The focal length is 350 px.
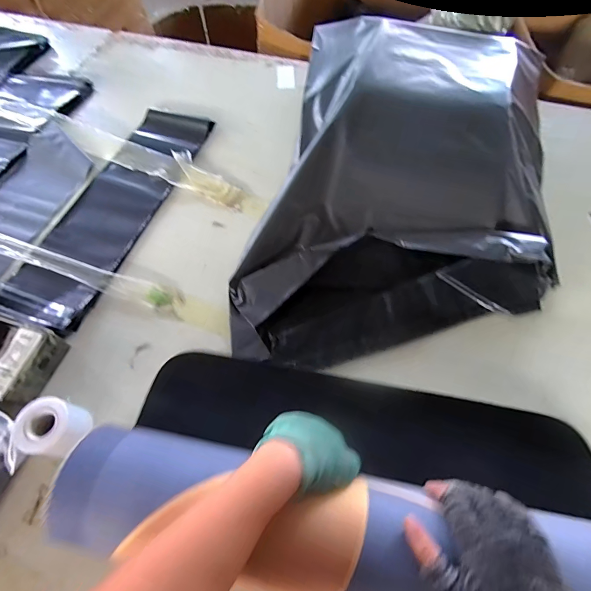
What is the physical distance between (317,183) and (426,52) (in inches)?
13.51

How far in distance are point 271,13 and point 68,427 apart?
4.423 ft

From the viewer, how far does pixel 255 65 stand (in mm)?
909

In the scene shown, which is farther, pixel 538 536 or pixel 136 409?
pixel 136 409

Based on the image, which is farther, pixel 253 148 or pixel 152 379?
pixel 253 148

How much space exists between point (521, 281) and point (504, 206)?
0.122 m

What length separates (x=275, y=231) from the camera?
60.8 centimetres

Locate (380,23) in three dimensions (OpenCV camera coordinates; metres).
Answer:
(0.173, -0.554, 0.717)

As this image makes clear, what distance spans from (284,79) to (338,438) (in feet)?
2.778

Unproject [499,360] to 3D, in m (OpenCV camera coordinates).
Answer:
(0.300, 0.096, 0.518)

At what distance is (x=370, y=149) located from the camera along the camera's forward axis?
611 mm

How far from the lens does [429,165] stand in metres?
0.591

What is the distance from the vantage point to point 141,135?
0.766 metres

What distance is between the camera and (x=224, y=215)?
673 millimetres

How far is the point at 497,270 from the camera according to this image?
20.93 inches

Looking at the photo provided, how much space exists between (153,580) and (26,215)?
0.715m

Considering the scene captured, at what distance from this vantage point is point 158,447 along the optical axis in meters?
0.422

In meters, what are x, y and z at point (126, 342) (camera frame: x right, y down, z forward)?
(-0.264, 0.073, 0.550)

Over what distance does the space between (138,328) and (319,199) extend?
37.1 centimetres

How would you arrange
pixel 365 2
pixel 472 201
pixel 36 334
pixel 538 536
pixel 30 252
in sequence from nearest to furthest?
pixel 538 536
pixel 36 334
pixel 472 201
pixel 30 252
pixel 365 2

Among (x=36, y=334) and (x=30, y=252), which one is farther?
(x=30, y=252)

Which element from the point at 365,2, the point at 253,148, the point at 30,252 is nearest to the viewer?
the point at 30,252

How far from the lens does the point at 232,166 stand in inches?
29.52
